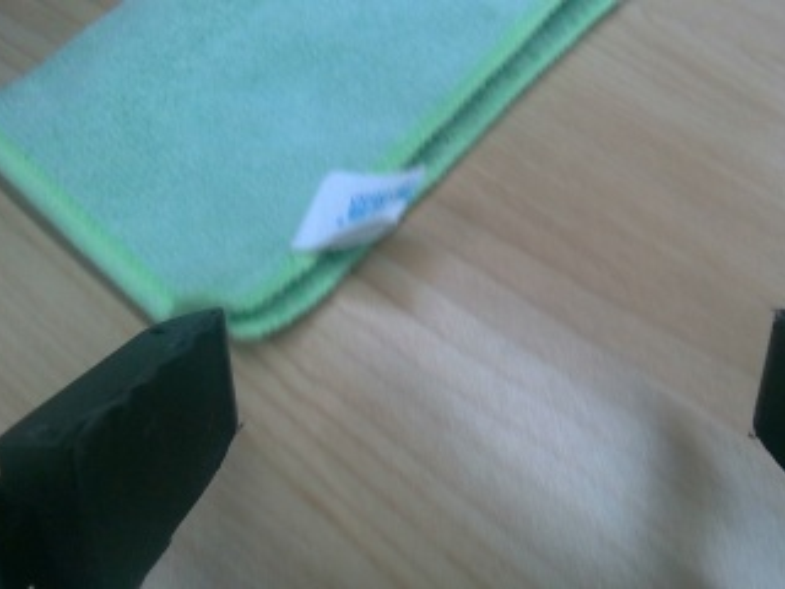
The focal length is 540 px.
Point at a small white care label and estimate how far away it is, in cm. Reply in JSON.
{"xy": [361, 202], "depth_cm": 12.7}
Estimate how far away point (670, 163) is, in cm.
14.6
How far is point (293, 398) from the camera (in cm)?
12.1
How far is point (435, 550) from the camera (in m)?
0.11
